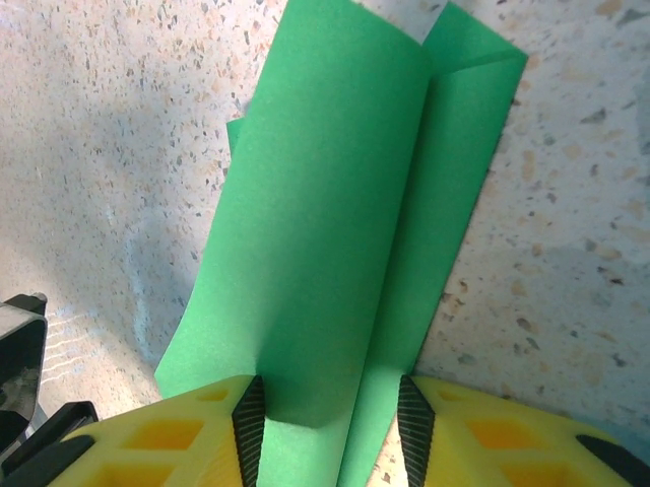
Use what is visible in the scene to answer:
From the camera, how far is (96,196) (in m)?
0.207

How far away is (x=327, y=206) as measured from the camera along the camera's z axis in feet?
0.239

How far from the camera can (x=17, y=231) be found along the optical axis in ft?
1.212

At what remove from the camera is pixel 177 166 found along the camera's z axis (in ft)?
0.476

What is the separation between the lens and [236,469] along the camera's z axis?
71mm

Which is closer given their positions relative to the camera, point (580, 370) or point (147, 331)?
point (580, 370)

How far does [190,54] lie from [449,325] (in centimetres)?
11.2

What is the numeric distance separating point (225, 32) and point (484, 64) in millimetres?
77

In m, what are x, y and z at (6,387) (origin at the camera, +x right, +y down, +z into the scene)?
(-0.090, 0.039, 0.111)

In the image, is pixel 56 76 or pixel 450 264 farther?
pixel 56 76

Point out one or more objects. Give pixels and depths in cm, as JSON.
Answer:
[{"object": "folded plane", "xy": [345, 203], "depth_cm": 7.2}]

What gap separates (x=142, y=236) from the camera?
0.178 m

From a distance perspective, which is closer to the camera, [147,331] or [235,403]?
[235,403]

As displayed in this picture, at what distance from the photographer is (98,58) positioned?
0.565 feet

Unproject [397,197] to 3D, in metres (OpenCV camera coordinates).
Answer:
(0.013, -0.009, 0.072)

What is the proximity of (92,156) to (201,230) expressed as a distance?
0.102 m

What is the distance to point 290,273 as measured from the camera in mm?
79

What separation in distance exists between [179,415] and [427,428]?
0.045 m
